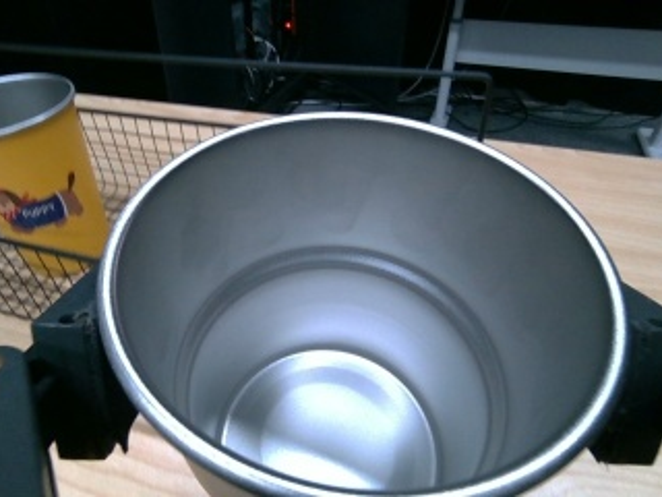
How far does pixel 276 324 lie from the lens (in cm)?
11.4

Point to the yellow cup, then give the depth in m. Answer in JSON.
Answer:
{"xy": [13, 164], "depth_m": 0.232}

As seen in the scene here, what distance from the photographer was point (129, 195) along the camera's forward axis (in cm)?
37.0

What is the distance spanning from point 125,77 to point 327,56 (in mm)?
854

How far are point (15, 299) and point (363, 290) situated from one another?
277 millimetres

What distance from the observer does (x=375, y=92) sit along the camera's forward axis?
1.658 m

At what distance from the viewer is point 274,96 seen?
69.12 inches

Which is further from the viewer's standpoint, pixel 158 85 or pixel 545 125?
pixel 545 125

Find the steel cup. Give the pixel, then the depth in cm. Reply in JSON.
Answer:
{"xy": [360, 311], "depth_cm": 11.6}

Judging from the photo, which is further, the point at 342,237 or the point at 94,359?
the point at 342,237

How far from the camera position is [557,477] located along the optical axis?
20.5 cm

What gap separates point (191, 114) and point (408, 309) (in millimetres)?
441

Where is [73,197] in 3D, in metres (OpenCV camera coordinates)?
(-0.160, -0.031, 0.268)

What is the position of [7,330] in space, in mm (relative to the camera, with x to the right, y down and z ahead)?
(-201, 51, 265)

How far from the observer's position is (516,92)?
1.976 meters

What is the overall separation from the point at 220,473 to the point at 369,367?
0.250ft

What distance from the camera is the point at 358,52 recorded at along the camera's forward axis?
1677 mm

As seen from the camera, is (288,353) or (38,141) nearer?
(288,353)

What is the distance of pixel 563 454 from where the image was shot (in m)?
0.054
